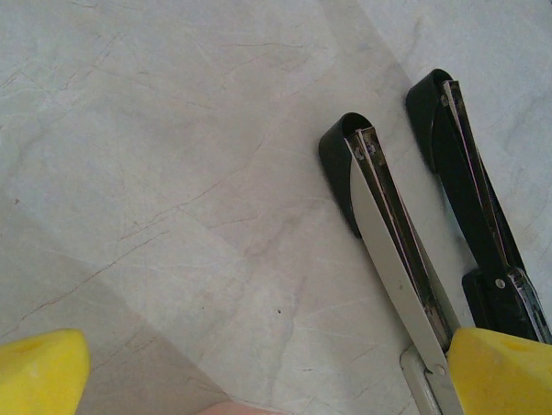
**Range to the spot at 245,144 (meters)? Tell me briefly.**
The camera sees the spot at 245,144 at a depth of 0.193 meters.

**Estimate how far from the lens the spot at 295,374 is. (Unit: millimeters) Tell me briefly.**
The z-distance from the camera to the spot at 295,374 is 177 millimeters.

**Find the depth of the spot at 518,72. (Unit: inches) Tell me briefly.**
The range from the camera to the spot at 518,72 is 13.6 inches.

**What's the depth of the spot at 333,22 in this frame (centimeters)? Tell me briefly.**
The spot at 333,22 is at a depth of 24.6 centimeters.

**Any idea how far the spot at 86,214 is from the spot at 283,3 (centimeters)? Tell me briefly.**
The Euclidean distance from the spot at 86,214 to the spot at 283,3 measures 17.6 centimeters.

